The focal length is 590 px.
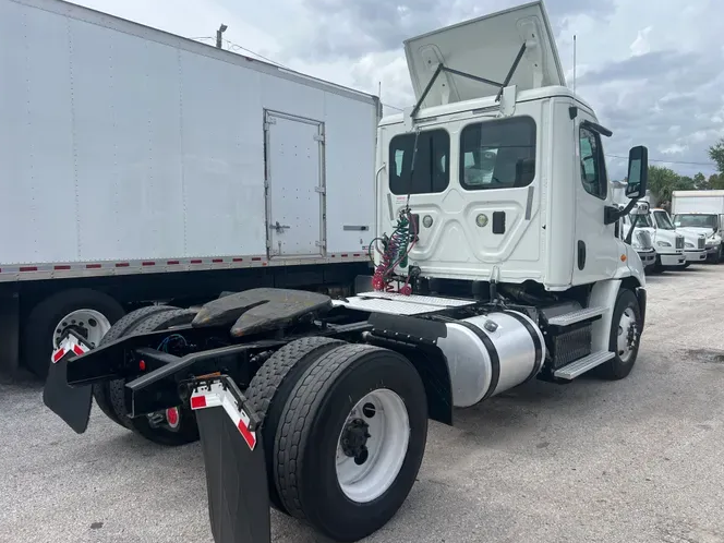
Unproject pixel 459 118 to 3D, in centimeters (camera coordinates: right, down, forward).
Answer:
(93, -145, 558)

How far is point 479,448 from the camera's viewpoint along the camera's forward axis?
4.41 m

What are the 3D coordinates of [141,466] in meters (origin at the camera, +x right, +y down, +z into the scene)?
(-1.54, 1.35, 4.08)

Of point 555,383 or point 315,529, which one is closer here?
point 315,529

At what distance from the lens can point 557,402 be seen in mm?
5544

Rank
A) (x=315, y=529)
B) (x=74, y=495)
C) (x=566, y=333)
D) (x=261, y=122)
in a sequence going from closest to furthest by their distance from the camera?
(x=315, y=529), (x=74, y=495), (x=566, y=333), (x=261, y=122)

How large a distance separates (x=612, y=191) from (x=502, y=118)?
5.16ft

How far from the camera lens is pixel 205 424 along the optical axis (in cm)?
276

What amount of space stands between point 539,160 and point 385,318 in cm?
227

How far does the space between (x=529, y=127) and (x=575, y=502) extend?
3.13m

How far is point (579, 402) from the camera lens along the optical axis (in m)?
5.53

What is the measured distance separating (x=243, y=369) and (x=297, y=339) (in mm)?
350

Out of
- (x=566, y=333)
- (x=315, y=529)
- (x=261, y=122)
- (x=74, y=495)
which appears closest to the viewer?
(x=315, y=529)

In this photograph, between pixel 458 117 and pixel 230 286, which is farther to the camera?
pixel 230 286

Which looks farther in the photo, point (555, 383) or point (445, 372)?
point (555, 383)

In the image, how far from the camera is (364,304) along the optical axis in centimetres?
494

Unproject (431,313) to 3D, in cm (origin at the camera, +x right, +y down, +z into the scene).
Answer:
(56, 34, 473)

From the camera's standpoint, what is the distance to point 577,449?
439 centimetres

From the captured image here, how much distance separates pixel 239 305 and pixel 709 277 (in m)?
19.3

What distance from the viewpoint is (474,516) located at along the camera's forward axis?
337 centimetres

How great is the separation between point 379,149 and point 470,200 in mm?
1252

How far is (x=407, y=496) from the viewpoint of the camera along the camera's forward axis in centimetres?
348

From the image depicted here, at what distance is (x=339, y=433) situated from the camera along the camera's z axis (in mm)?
2906
